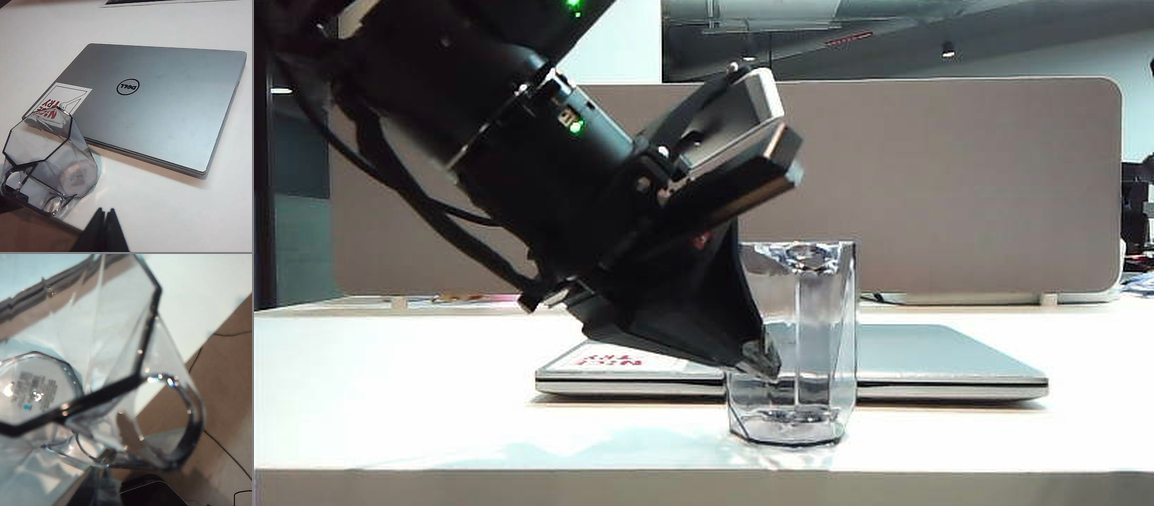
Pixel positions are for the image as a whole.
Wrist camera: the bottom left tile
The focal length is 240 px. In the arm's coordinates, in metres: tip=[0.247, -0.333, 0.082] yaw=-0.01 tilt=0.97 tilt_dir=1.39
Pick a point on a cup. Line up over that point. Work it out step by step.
Cup: pixel (109, 333)
Spot straight below the gripper: (84, 481)
Error right in the image ≈ 0.009 m
Error up in the image ≈ 0.105 m
Image right, in the arm's axes = (cos(yaw), sin(yaw)) = (cos(-0.01), sin(-0.01)) = (1.000, -0.010)
Image up, in the arm's axes = (-sin(yaw), cos(yaw)) = (0.010, 1.000)
Move = error right × image right + error up × image up = 0.009 × (1.000, -0.010) + 0.105 × (0.010, 1.000) = (0.010, 0.105) m
Target = tip + move = (0.247, -0.333) + (0.010, 0.105) = (0.257, -0.228) m
Length of the move = √(0.010² + 0.105²) = 0.105 m
Lined up to begin with (within 0.02 m)? 0.105 ≥ 0.02, so no
